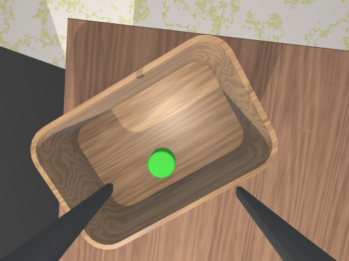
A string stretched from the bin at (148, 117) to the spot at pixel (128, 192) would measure 12 centimeters.
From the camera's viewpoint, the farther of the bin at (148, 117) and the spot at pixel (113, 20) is the spot at pixel (113, 20).
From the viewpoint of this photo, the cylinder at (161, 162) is 26 centimeters away.
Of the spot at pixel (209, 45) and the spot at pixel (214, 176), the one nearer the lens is the spot at pixel (209, 45).
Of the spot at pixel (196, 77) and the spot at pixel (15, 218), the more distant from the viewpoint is the spot at pixel (15, 218).
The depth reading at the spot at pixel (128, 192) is 30 centimeters.
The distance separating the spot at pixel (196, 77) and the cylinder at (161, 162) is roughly 13 centimeters.
